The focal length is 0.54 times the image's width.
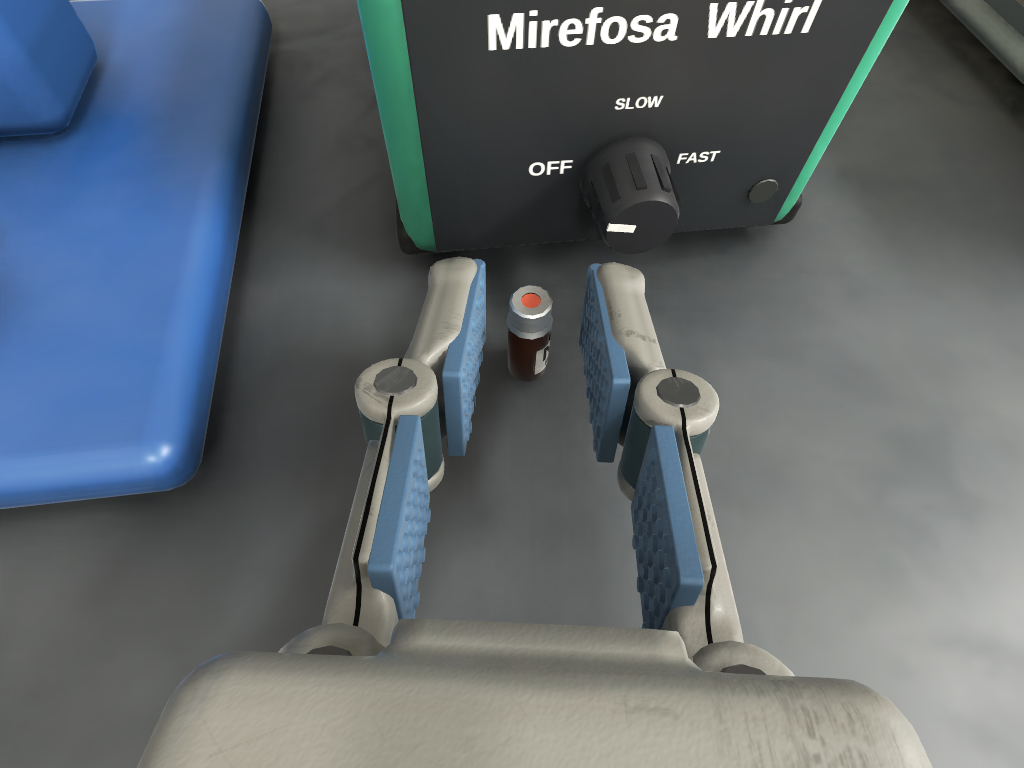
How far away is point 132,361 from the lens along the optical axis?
14.2 cm

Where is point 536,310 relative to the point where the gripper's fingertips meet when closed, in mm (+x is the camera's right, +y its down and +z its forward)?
(1, -7, 8)

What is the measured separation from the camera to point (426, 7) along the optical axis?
11.7 centimetres

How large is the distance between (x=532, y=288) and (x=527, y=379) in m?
0.03

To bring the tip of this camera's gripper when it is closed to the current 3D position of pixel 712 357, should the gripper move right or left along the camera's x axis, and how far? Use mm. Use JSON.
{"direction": "right", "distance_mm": 57}

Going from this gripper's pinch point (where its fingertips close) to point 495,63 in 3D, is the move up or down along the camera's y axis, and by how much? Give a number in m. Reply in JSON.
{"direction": "up", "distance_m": 0.061}

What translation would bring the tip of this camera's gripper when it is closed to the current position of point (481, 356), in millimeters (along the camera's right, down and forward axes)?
(-13, 4, 8)

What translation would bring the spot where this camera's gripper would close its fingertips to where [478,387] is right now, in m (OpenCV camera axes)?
(-0.015, 0.012, 0.034)

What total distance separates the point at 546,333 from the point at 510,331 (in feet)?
0.03

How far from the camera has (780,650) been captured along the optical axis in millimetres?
134

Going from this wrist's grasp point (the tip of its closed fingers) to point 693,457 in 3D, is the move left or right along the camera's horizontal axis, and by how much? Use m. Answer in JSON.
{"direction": "right", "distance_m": 0.024}

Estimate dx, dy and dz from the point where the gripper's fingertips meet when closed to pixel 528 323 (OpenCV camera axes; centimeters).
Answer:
(-0.1, -0.4, 1.0)

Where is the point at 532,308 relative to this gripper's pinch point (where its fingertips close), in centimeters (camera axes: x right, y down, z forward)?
(0.0, -0.8, 0.9)

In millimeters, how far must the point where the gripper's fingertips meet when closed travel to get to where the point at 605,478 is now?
47

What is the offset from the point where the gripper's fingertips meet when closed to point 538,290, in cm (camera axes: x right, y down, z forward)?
(0.2, -1.3, 1.2)

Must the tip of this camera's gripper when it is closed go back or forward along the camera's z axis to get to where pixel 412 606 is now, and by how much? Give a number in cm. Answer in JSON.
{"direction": "back", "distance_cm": 4.6}

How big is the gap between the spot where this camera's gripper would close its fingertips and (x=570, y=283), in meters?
0.06

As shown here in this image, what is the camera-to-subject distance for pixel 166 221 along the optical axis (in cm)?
16.7

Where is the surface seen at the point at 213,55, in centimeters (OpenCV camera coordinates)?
(-11.1, -12.3, 21.2)

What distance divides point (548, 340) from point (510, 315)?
0.02 meters
